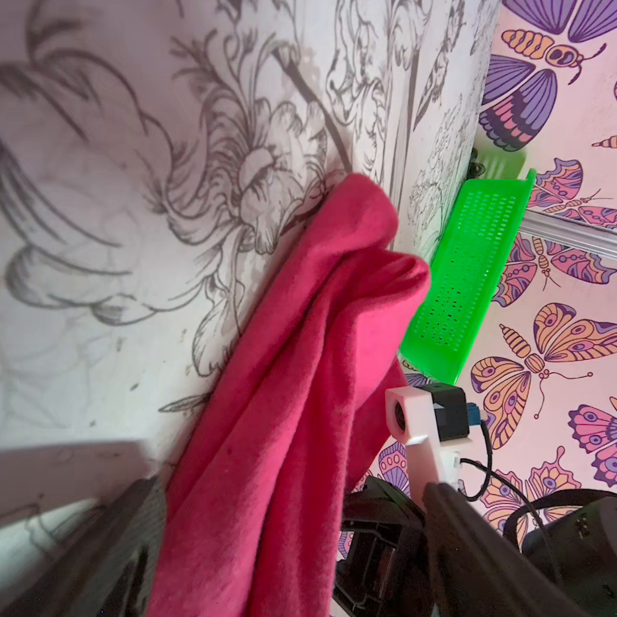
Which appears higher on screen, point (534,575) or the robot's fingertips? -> the robot's fingertips
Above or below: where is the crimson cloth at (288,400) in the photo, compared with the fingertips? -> above
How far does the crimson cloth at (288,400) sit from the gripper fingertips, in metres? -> 0.027
